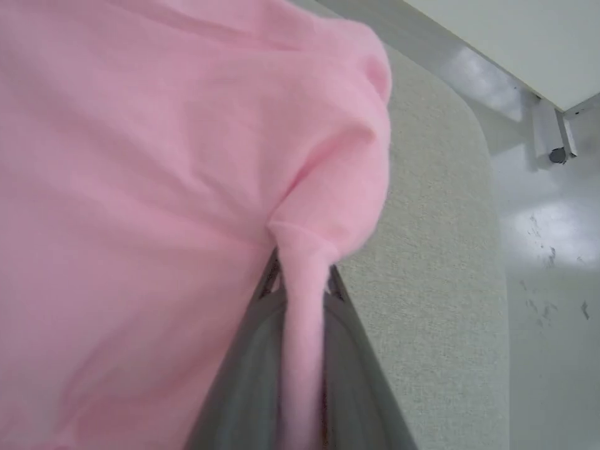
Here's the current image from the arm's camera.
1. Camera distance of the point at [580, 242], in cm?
111.4
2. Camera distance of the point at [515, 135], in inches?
44.0
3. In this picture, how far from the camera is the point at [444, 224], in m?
0.250
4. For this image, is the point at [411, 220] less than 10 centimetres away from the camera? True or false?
false
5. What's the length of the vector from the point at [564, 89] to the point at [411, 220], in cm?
120.7
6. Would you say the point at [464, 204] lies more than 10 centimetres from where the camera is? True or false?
true
